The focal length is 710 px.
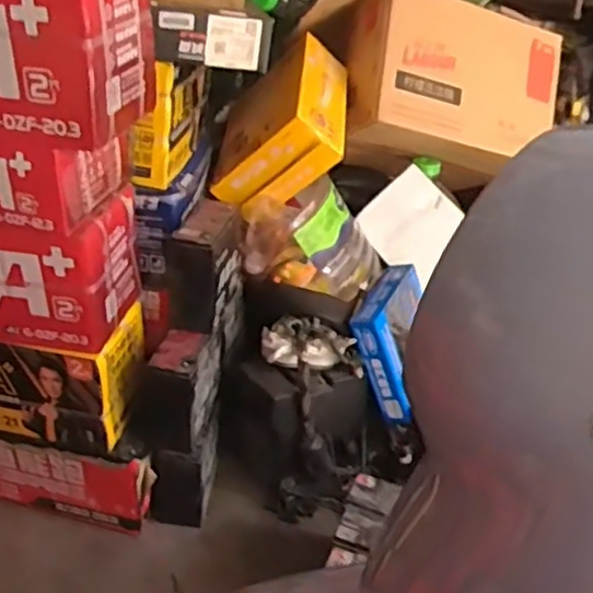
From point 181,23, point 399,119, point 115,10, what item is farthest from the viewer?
point 399,119

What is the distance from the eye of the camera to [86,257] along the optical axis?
106.8cm

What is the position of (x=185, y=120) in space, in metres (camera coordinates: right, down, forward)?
(-0.202, -0.318, 1.298)

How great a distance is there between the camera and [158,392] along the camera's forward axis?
1309mm

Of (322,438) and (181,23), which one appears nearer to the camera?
(181,23)

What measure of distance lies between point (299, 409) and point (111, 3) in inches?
29.30

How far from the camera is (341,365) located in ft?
4.51

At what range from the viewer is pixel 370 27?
1524 millimetres

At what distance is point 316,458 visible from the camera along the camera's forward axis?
139.5 centimetres

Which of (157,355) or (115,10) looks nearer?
(115,10)

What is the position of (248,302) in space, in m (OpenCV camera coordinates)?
(-0.103, 0.013, 1.531)

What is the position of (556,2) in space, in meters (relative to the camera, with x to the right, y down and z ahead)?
(0.677, -0.770, 1.995)

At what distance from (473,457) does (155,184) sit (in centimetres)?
93.3

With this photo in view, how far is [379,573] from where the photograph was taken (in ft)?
1.55

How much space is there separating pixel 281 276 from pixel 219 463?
398mm

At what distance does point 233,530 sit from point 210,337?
0.39 metres

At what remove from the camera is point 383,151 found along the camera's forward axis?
5.150 feet

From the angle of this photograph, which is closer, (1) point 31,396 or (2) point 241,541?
(1) point 31,396

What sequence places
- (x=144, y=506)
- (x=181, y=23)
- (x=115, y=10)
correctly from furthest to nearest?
(x=144, y=506) → (x=181, y=23) → (x=115, y=10)

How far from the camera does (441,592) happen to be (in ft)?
1.36

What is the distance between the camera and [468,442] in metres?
0.42

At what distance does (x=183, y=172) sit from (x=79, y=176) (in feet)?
1.03

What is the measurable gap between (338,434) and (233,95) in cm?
76.4
